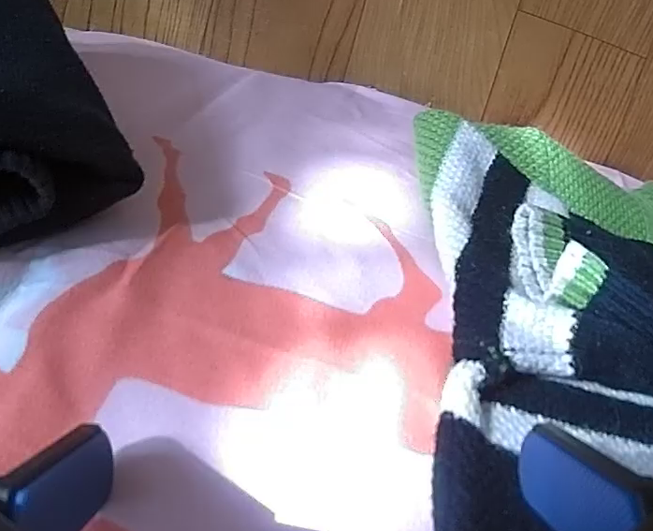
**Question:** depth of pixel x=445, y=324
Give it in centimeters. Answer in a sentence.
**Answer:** Measured from the camera, pixel x=445, y=324 is 24.2 centimeters away.

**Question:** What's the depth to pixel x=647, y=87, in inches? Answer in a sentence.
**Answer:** Relative to the camera, pixel x=647, y=87 sits at a depth of 16.5 inches.

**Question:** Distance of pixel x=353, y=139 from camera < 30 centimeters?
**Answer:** No.

